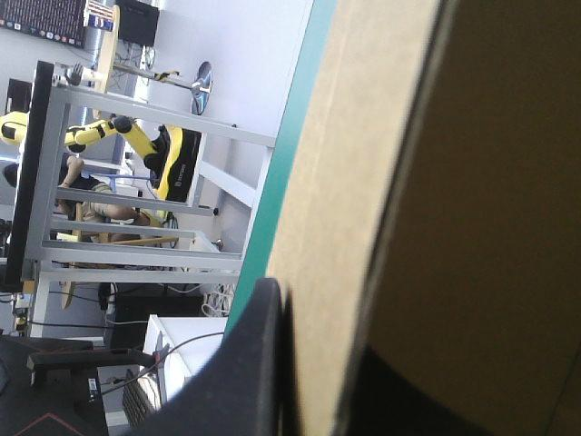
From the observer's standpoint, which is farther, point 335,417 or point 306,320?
point 306,320

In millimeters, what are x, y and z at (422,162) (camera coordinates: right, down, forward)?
(20, -5, 68)

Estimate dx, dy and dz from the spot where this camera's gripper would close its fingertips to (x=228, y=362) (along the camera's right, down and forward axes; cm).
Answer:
(-1.2, -0.2, -4.1)

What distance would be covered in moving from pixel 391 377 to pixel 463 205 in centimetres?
3.0

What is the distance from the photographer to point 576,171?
0.234ft

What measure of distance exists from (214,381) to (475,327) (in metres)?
0.044

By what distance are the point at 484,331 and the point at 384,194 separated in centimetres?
3.0

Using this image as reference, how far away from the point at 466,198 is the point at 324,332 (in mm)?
33

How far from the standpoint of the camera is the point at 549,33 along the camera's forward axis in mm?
66

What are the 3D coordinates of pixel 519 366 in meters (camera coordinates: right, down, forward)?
(0.040, 0.029, 0.078)

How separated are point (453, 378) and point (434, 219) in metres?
0.028

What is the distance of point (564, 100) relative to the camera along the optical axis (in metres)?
0.069

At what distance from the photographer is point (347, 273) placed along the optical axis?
0.075 metres

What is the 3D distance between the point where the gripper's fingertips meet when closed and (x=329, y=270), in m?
0.042

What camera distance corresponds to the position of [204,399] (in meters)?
0.068

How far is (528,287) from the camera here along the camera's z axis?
7.5 centimetres

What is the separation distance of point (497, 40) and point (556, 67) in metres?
0.010

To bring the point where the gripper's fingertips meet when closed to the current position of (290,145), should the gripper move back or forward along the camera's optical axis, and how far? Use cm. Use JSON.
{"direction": "forward", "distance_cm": 39.1}

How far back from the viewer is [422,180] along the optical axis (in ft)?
0.225

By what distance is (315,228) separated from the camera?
0.096m

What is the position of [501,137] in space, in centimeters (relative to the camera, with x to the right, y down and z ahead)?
(3.3, -0.9, 6.9)

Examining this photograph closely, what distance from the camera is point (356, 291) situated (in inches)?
2.83
